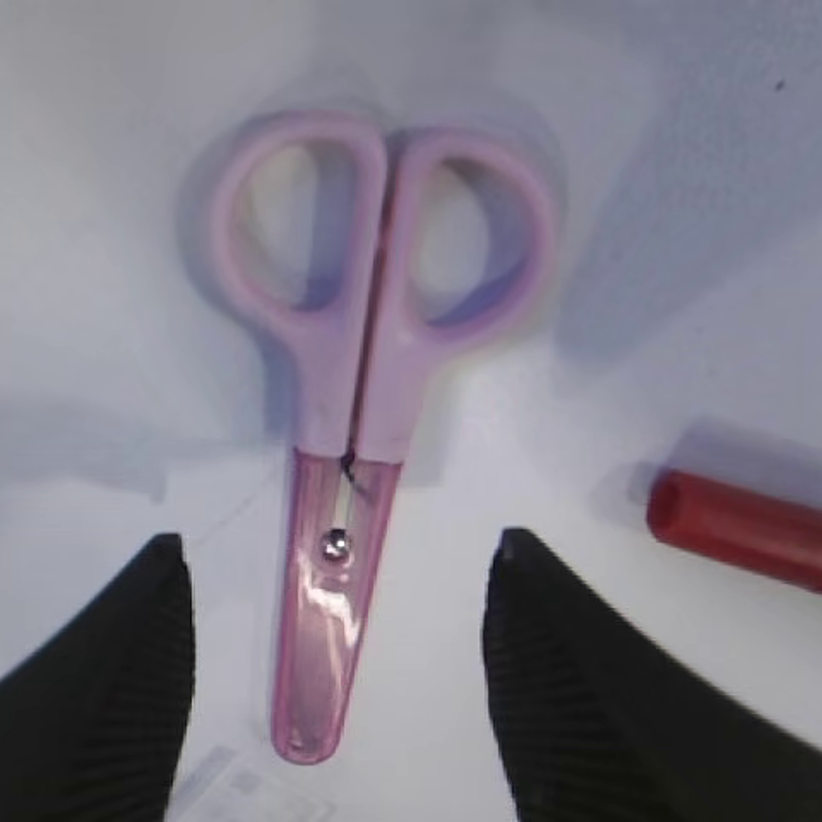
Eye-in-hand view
An instruction says 'move ___ from the scissors to reach the red glue tube' in the camera's view. Which word would make it wrong, left or right? Answer in JSON.
Answer:
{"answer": "left"}
In a mirror-image copy of this photo, is the scissors to the left or right of the red glue tube? Answer in JSON.
Answer:
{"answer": "right"}
